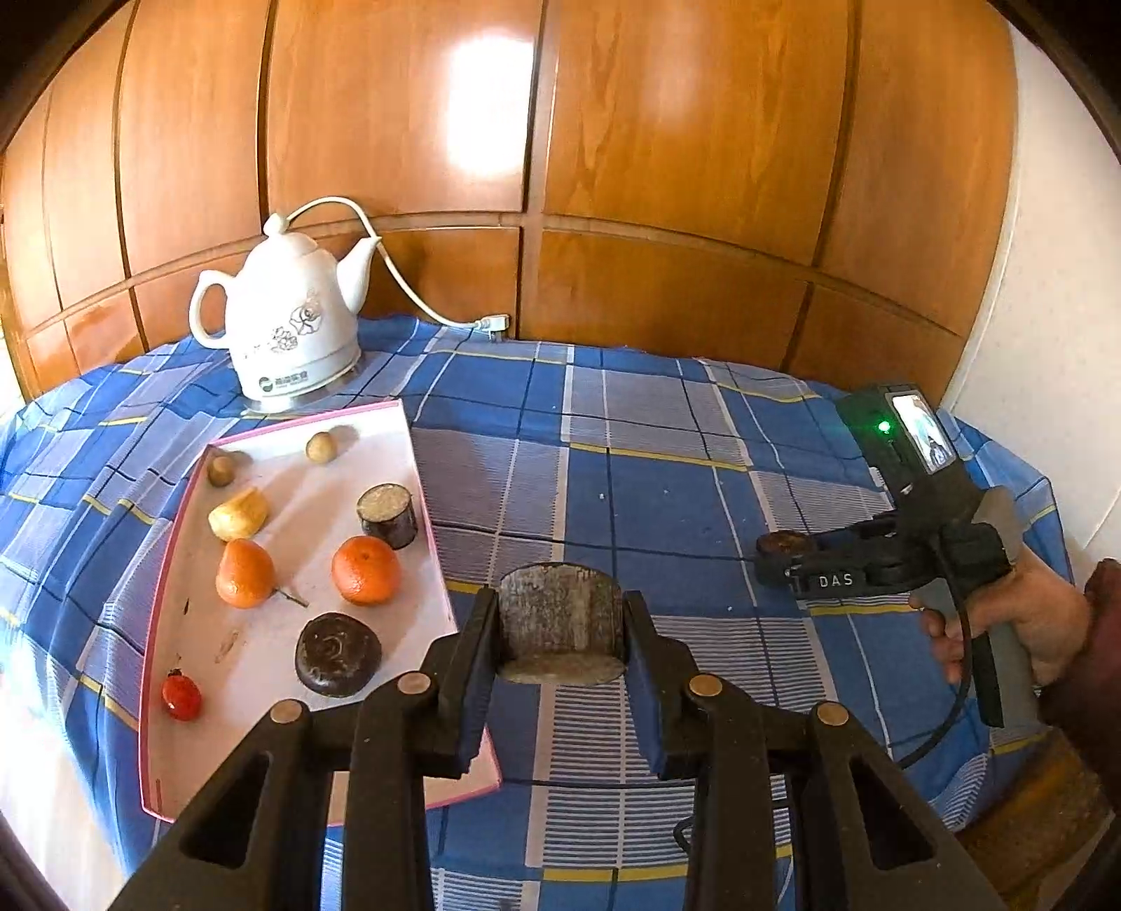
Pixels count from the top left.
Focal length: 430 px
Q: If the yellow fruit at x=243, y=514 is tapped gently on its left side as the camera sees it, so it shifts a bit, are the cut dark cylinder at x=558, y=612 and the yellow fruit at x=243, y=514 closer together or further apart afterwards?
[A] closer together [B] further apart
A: A
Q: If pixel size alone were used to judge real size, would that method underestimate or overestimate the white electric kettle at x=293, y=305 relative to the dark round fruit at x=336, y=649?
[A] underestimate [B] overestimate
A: A
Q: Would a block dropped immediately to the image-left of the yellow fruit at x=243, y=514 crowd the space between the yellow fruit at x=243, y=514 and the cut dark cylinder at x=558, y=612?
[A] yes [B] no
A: B
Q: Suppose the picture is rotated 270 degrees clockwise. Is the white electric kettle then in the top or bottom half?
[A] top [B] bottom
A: B
